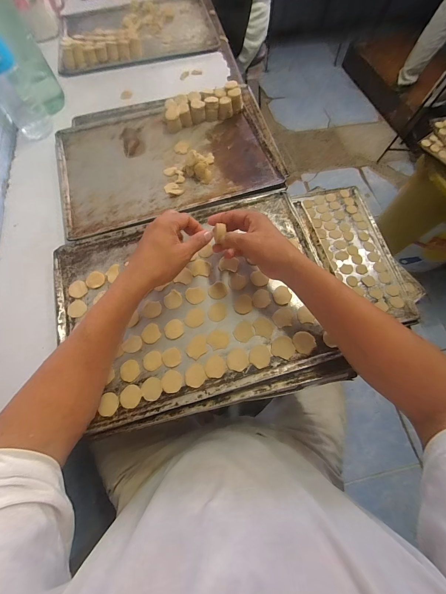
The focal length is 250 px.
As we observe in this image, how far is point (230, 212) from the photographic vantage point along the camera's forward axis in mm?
402

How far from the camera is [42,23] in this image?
30.65 inches

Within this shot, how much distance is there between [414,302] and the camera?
0.695 m

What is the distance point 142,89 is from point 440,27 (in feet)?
6.493

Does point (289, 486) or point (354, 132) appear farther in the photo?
point (354, 132)

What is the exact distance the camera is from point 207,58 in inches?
28.91

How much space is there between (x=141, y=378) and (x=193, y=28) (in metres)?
1.056

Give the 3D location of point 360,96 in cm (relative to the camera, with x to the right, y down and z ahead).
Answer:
(113.8, -166.2, 208.7)

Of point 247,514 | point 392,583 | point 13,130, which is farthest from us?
point 13,130

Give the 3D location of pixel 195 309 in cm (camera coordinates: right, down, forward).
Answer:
(-4.7, 2.2, 43.0)

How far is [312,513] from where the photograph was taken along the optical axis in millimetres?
270

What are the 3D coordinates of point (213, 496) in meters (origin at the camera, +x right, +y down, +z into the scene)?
(-0.011, 0.247, 0.311)

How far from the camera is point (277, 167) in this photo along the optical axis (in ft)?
1.788

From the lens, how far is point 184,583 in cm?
20.2

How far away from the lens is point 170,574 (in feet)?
0.687

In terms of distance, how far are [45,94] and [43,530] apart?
2.851 feet

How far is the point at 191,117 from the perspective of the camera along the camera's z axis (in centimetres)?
60.8

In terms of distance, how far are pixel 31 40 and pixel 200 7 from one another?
606 millimetres

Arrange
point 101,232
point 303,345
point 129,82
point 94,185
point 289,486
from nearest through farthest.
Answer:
point 289,486 < point 303,345 < point 101,232 < point 94,185 < point 129,82

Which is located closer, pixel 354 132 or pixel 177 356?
pixel 177 356

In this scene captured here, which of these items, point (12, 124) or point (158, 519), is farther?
point (12, 124)

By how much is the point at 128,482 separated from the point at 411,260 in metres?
1.510

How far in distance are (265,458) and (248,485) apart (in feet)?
0.188
